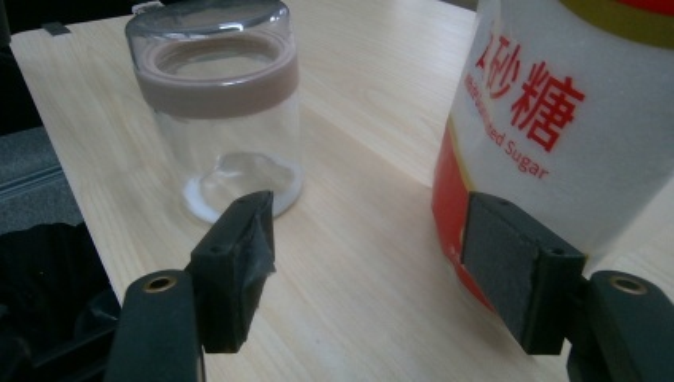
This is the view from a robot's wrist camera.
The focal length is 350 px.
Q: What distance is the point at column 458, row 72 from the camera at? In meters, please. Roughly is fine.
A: That's 0.38 m.
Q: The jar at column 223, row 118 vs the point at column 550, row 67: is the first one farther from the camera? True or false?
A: true
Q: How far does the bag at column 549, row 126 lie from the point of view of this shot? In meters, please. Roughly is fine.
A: Looks like 0.11 m.
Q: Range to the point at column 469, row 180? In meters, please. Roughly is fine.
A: About 0.15 m from the camera.
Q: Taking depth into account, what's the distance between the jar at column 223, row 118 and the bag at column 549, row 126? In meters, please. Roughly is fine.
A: Close to 0.13 m.
